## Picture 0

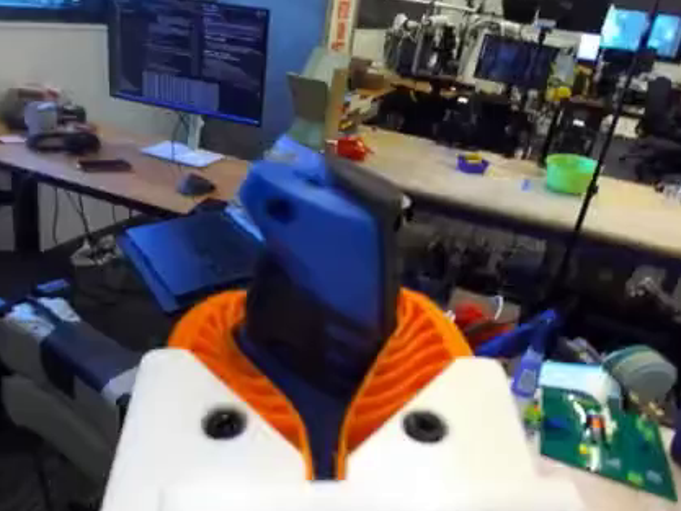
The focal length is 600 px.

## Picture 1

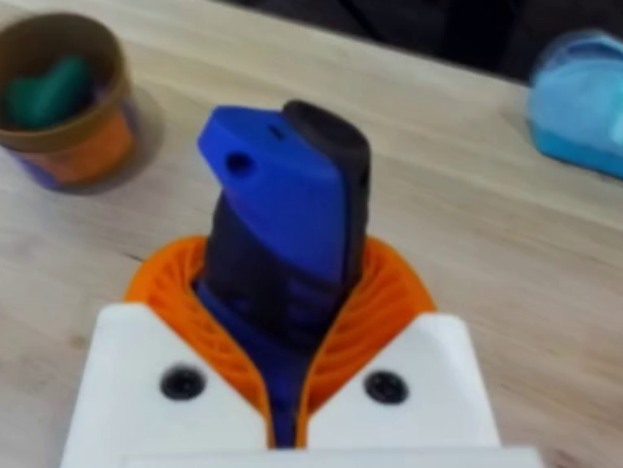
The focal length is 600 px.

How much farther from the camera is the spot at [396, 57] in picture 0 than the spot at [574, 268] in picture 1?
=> 4.30 meters
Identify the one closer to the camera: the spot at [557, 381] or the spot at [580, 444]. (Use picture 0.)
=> the spot at [580, 444]
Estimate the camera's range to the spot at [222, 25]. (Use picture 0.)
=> 1.81 meters
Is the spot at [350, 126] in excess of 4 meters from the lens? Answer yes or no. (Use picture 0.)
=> no
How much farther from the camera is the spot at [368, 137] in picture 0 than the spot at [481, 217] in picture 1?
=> 2.13 meters
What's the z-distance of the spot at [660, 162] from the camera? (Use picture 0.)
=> 5.29 meters
